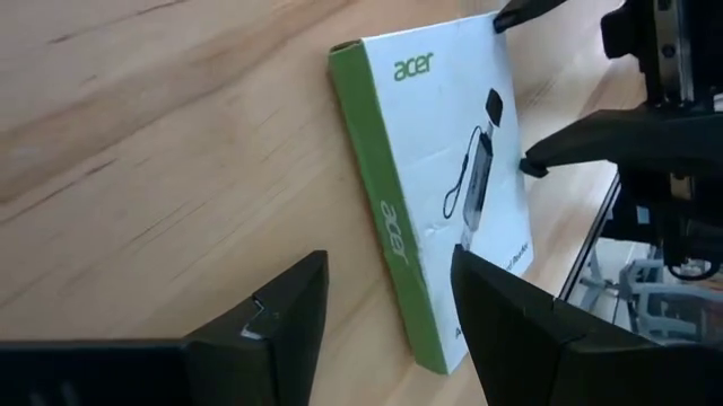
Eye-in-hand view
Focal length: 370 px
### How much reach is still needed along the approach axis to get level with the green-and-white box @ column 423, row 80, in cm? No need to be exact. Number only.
3

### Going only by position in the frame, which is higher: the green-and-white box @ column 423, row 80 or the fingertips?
the green-and-white box @ column 423, row 80

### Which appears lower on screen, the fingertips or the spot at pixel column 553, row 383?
the spot at pixel column 553, row 383

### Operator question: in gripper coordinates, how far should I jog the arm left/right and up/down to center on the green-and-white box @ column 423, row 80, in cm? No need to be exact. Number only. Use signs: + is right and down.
1, -5

